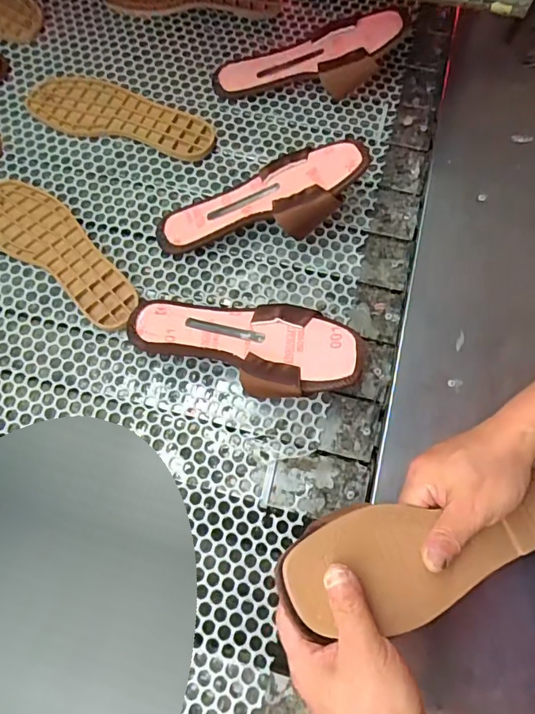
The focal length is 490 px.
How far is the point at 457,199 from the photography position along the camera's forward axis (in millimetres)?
564

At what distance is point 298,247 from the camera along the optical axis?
56.8 cm

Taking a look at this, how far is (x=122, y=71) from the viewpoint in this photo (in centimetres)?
65.1

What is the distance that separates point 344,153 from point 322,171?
0.098 ft

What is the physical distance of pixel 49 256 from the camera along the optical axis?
21.93 inches

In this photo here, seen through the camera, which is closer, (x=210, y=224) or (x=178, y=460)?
(x=178, y=460)

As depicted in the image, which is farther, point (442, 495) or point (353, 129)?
point (353, 129)

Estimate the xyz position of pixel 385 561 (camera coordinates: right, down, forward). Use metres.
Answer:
(0.086, 0.148, 0.353)

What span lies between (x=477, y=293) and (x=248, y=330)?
0.850 feet

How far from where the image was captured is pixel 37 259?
21.87 inches

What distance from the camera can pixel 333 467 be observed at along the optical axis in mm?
496

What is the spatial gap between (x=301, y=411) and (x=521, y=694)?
12.13 inches

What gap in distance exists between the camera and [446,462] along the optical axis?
372mm

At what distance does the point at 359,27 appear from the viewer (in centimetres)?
60.7

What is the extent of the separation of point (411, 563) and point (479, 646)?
0.14 metres

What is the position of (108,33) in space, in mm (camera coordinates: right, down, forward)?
(-221, -448, 671)

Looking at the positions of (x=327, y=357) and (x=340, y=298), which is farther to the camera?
(x=340, y=298)

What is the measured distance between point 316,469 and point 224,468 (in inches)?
3.69

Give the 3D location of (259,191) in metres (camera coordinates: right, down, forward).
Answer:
(-0.009, -0.189, 0.554)

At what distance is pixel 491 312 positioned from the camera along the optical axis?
528 millimetres

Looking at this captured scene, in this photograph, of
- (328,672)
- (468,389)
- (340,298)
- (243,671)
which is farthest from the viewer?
(340,298)

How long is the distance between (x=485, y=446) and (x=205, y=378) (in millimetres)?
283

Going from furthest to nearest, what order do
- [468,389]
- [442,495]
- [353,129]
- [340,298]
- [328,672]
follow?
[353,129], [340,298], [468,389], [442,495], [328,672]
